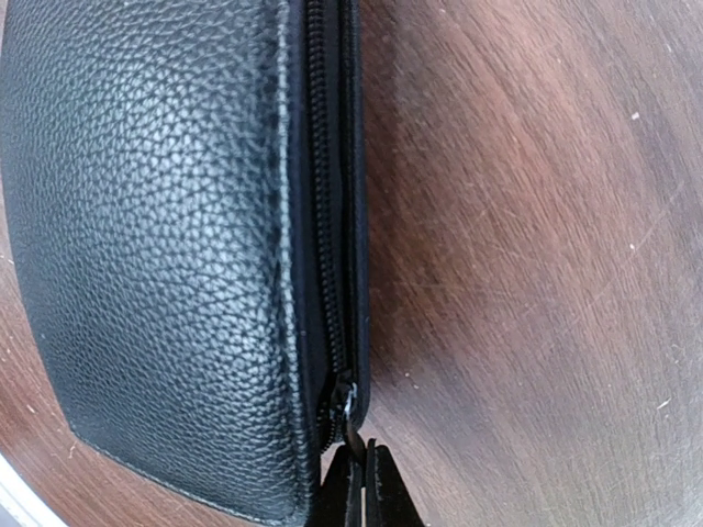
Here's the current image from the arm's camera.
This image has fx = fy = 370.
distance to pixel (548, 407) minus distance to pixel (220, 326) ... 4.3 cm
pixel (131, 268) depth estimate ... 6.4 cm
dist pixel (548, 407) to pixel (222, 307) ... 10.5 cm
